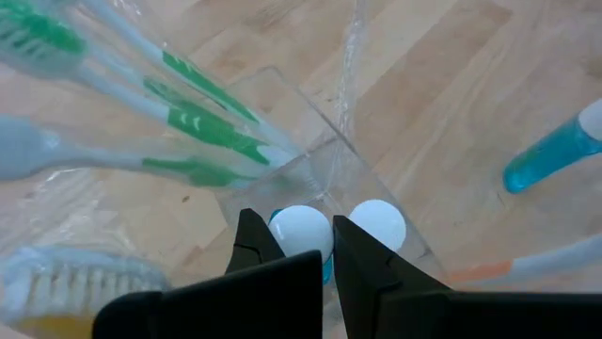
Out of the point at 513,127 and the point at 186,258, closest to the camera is the point at 186,258.
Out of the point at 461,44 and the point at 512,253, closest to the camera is the point at 512,253.
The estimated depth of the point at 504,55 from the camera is 11 inches.
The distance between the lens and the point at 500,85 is 10 inches.
